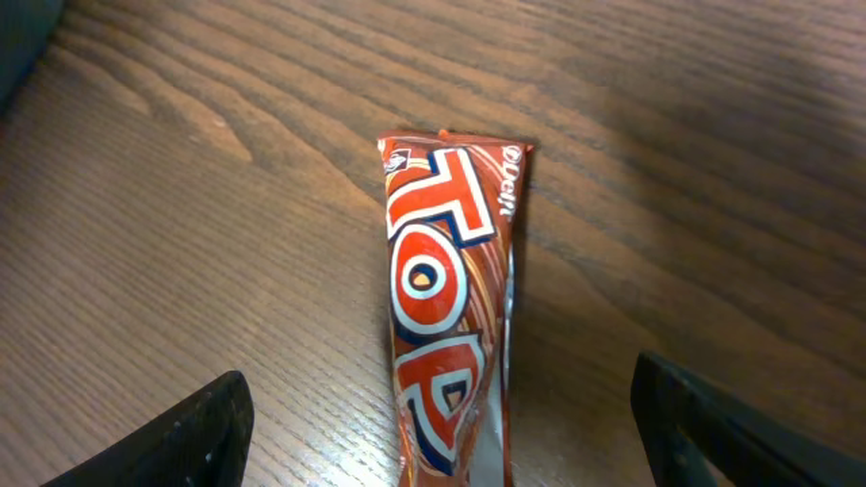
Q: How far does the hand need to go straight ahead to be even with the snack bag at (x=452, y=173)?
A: 5.9 centimeters
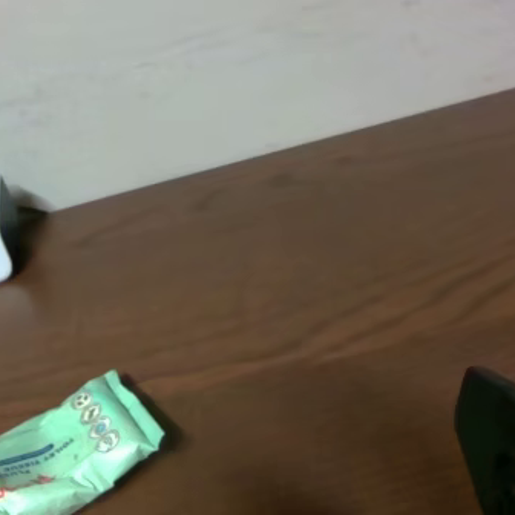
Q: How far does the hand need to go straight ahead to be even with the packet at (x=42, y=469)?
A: 11.8 centimeters
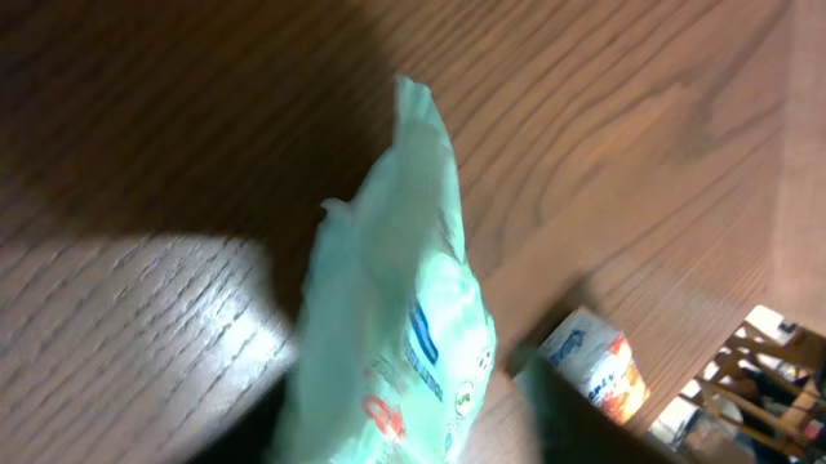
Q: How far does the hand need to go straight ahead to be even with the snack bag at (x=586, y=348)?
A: 7.9 centimeters
